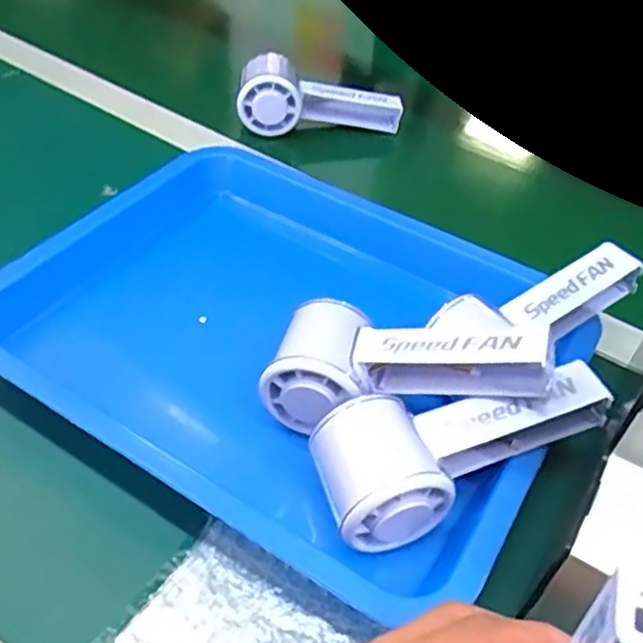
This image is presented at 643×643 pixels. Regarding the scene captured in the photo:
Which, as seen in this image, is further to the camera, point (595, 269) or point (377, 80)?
point (377, 80)

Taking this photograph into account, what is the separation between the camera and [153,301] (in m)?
0.52

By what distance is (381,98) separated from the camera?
66.4cm

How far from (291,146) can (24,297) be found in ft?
1.09

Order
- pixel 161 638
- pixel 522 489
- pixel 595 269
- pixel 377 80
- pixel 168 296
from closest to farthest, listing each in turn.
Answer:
1. pixel 161 638
2. pixel 522 489
3. pixel 595 269
4. pixel 168 296
5. pixel 377 80

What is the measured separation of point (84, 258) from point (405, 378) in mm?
239

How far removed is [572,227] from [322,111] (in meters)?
0.99

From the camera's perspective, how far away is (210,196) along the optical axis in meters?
0.54

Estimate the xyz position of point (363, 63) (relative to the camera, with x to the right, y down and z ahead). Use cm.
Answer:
(6.7, -41.0, 108.2)

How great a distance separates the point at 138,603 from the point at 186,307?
26.8 centimetres

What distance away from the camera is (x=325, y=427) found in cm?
34.1

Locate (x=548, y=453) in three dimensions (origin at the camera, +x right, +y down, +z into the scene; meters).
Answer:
(0.119, 0.069, 0.356)

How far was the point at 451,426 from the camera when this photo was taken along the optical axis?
34.4 centimetres

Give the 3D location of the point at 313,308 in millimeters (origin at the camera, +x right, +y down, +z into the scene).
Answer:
(-5, -8, 397)

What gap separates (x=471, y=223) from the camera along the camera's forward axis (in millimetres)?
1491

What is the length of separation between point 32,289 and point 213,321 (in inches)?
6.34

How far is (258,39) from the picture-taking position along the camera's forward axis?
6.416 ft

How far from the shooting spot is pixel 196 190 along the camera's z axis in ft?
1.73

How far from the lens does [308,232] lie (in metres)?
0.59

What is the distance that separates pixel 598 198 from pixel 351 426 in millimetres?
1333

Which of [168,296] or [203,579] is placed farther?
[168,296]

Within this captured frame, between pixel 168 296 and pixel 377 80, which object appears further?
pixel 377 80

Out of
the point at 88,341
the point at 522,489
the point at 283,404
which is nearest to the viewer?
the point at 522,489
